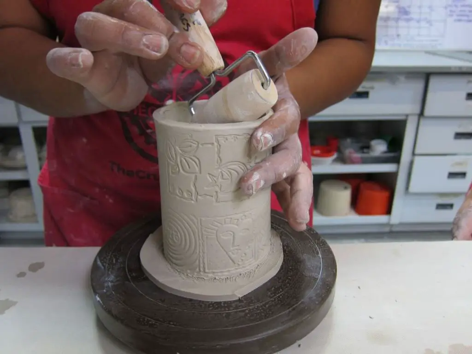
How wide is the tan cylindrical pot from the gripper's point of view? [centimetres] Return JSON.
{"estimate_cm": 9.1}
Which thing is bigger actually, the clay slab base at <200, 286> or the tan cylindrical pot? Return JSON.
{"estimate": "tan cylindrical pot"}
Let's figure out how wide the wooden roller barrel is. [centimetres] Return JSON.
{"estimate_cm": 3.4}
